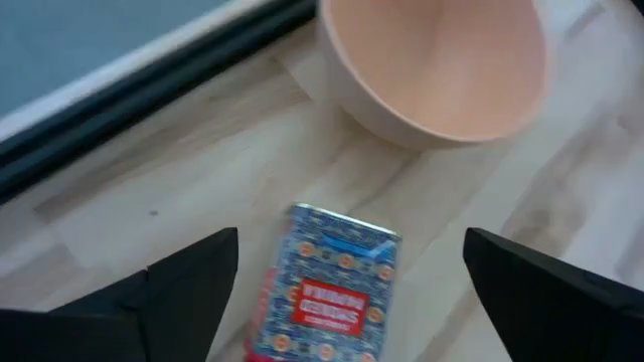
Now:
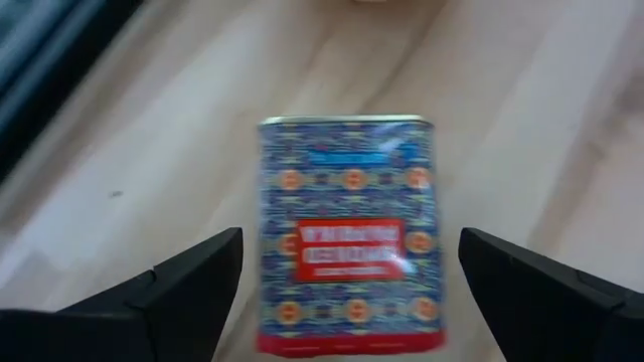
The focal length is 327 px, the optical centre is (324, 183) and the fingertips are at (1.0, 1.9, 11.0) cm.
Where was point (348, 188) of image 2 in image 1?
[341, 266]
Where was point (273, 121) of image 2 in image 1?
[305, 206]
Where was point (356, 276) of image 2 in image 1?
[330, 327]
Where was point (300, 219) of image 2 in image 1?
[305, 278]
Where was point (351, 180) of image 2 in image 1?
[344, 261]
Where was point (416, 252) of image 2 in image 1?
[371, 321]
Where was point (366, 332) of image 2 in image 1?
out of view
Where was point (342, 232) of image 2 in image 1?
[329, 295]
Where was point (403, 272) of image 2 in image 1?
[360, 332]
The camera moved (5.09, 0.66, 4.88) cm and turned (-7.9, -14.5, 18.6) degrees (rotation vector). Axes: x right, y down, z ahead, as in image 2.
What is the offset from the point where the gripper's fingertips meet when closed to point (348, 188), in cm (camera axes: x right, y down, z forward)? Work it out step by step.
Match in image 1: (341, 266)
Lens distortion: small
Without the rotation = (341, 266) rotated by (7.9, 14.5, -18.6) degrees = (444, 199)
Parallax in x = 444 - 348 = 96 px
Pixels from centre = 444 - 324 = 120 px
Depth = (focal length · move right - pixels from centre · move ahead) / parallax = (327 · 5.09 - 120 · 4.88) / 96 = (1664.43 - 585.6) / 96 = 1078.83 / 96 = 11.2 cm
Right of the camera = (x - centre x) · depth / focal length = (348 - 324) · 11.2 / 327 = 0.8 cm
Down from the camera = (y - centre y) · depth / focal length = (188 - 183) · 11.2 / 327 = 0.2 cm
Offset = (right, down, depth) - fingertips = (0.8, 0.2, 11.2) - (1.0, 1.9, 11.0) = (-0.2, -1.7, 0.2) cm
Between the fingers? maybe
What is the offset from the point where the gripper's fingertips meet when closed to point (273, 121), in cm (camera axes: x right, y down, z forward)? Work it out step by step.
Match in image 1: (305, 206)
Lens distortion: small
Without the rotation = (305, 206) rotated by (7.9, 14.5, -18.6) degrees = (388, 153)
Parallax in x = 388 - 273 = 115 px
Pixels from centre = 388 - 324 = 64 px
Depth = (focal length · move right - pixels from centre · move ahead) / parallax = (327 · 5.09 - 64 · 4.88) / 115 = (1664.43 - 312.32) / 115 = 1352.11 / 115 = 11.8 cm
Right of the camera = (x - centre x) · depth / focal length = (273 - 324) · 11.8 / 327 = -1.8 cm
Down from the camera = (y - centre y) · depth / focal length = (121 - 183) · 11.8 / 327 = -2.2 cm
Offset = (right, down, depth) - fingertips = (-1.8, -2.2, 11.8) - (1.0, 1.9, 11.0) = (-2.8, -4.1, 0.8) cm
Between the fingers? no
